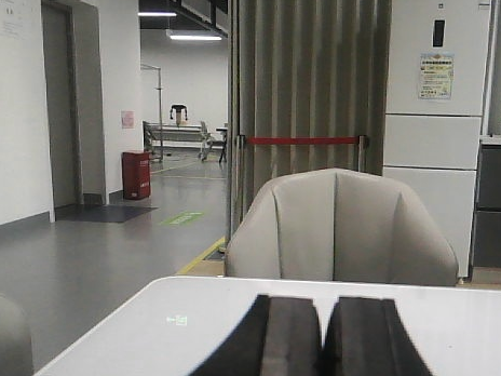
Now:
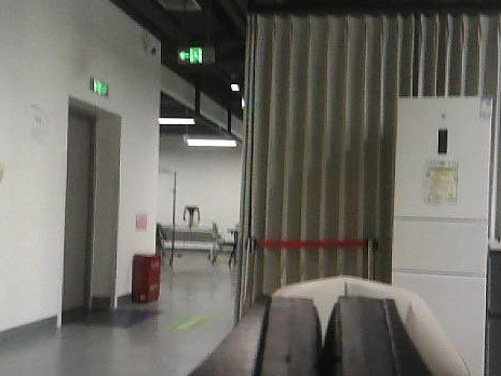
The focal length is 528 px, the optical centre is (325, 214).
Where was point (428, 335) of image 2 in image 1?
[417, 223]
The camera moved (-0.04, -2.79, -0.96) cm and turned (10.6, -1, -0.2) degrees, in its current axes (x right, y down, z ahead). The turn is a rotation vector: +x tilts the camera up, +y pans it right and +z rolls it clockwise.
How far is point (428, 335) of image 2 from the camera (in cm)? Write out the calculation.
Same point in image 1: (417, 223)
Lens distortion: small
With the camera's turn undone = (417, 223) rotated by (-10.6, 1, 0.2) degrees = (428, 323)
Disparity in y = 323 − 335 = -12 px
Pixels from centre = 323 − 214 = 109 px
Depth = (focal length × move down − pixels from centre × move ahead) / disparity = (528 × (-2.79) − 109 × (-0.96)) / (-12) = (-1473.12 − (-104.64)) / (-12) = -1368.48 / (-12) = 114.0 cm
